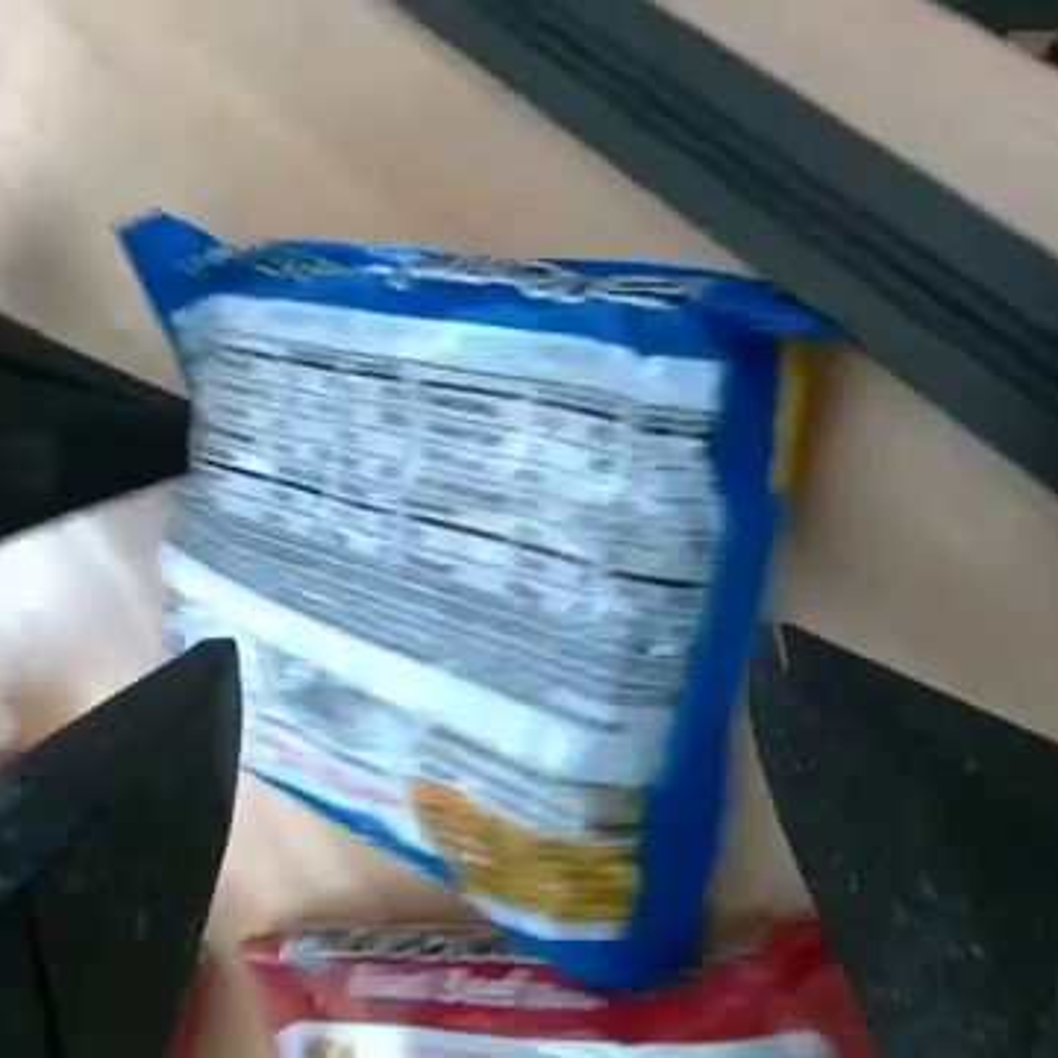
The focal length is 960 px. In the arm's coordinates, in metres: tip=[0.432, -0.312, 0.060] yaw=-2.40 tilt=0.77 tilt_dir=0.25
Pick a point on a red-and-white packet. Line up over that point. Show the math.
Red-and-white packet: pixel (380, 994)
Going straight down, the gripper lands at: (612, 660)
Offset right in the picture ≈ -0.050 m
Offset up in the picture ≈ -0.068 m
Picture right, in the arm's axes = (cos(yaw), sin(yaw)) = (cos(-2.40), sin(-2.40)) = (-0.737, -0.675)
Picture up, in the arm's axes = (-sin(yaw), cos(yaw)) = (0.675, -0.737)
Move = offset right * picture right + offset up * picture up = -0.050 * (-0.737, -0.675) + (-0.068) * (0.675, -0.737) = (-0.009, 0.084) m
Goal = tip + move = (0.432, -0.312) + (-0.009, 0.084) = (0.423, -0.228) m
Length of the move = sqrt((-0.009)^2 + 0.084^2) = 0.084 m
Lined up before the move (within 0.02 m)? 0.084 >= 0.02, so no
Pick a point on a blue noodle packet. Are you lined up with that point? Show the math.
Blue noodle packet: pixel (471, 533)
Going straight down, the gripper lands at: (612, 660)
Offset right in the picture ≈ -0.024 m
Offset up in the picture ≈ 0.017 m
Picture right, in the arm's axes = (cos(yaw), sin(yaw)) = (cos(-2.40), sin(-2.40)) = (-0.737, -0.675)
Picture up, in the arm's axes = (-sin(yaw), cos(yaw)) = (0.675, -0.737)
Move = offset right * picture right + offset up * picture up = -0.024 * (-0.737, -0.675) + 0.017 * (0.675, -0.737) = (0.029, 0.004) m
Goal = tip + move = (0.432, -0.312) + (0.029, 0.004) = (0.461, -0.308) m
Length of the move = sqrt(0.029^2 + 0.004^2) = 0.029 m
Lined up (within 0.02 m)? 0.029 >= 0.02, so no
